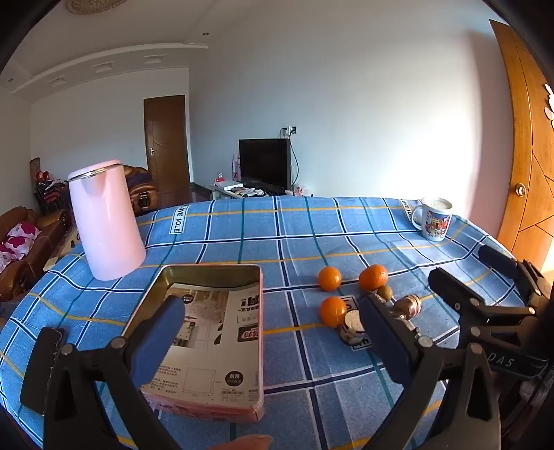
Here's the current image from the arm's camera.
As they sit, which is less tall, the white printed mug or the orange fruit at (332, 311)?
The orange fruit

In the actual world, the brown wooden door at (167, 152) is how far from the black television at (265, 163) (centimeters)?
Around 293.7cm

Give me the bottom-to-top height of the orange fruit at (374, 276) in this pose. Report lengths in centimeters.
Around 4.0cm

